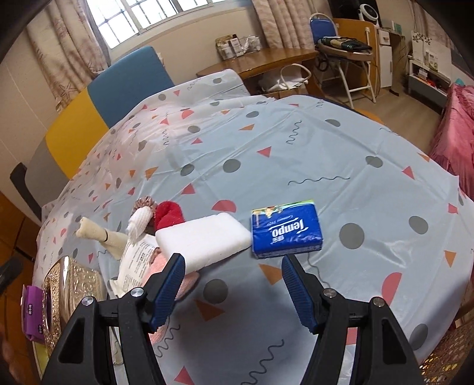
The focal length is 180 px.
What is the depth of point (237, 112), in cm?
41.4
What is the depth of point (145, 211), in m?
0.242
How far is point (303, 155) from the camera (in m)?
0.263
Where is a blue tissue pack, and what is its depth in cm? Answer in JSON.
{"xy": [283, 229], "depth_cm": 18.1}
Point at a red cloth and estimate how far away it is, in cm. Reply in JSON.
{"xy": [168, 214], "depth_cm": 25.4}
